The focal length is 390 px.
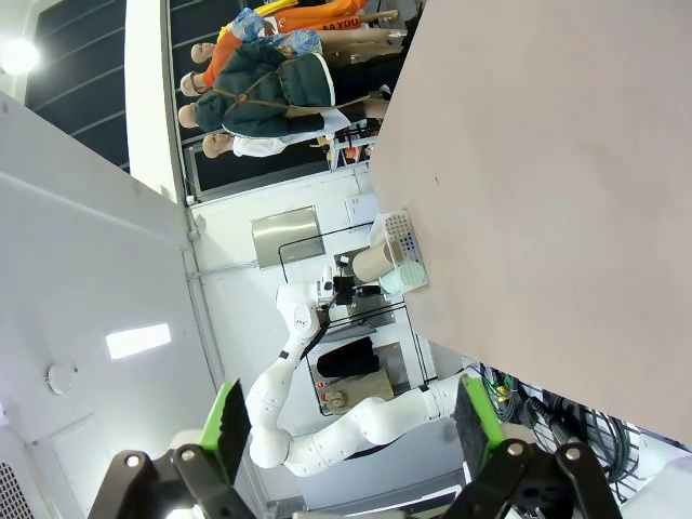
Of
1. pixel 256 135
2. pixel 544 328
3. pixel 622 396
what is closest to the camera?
pixel 622 396

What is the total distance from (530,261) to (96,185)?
281.5 cm

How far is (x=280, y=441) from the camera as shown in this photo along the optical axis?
1.066 m

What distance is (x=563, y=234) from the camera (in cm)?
37.6

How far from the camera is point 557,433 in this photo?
0.633 meters

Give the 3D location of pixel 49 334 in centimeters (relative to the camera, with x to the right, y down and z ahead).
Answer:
(-154.5, 31.1, 159.5)

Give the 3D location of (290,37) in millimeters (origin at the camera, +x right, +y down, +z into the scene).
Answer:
(-350, -1422, 2047)

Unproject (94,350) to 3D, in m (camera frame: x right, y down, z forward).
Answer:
(-1.532, 0.461, 1.998)

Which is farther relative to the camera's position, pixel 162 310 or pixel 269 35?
pixel 162 310

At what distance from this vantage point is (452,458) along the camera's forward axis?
13.766 ft

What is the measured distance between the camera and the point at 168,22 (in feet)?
13.561

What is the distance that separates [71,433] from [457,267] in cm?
199.9

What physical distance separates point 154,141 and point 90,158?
1.877m

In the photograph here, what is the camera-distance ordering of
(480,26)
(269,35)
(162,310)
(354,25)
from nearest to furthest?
1. (480,26)
2. (269,35)
3. (354,25)
4. (162,310)

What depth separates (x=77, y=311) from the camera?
1.906 meters

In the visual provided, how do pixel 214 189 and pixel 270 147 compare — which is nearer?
pixel 270 147

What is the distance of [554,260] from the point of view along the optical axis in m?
0.406

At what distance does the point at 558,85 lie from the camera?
307 mm

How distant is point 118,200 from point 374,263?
254.7cm

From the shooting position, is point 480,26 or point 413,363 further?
point 413,363

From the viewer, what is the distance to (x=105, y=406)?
1950 mm

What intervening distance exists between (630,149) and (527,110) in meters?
0.151

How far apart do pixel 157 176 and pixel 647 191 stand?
14.854ft
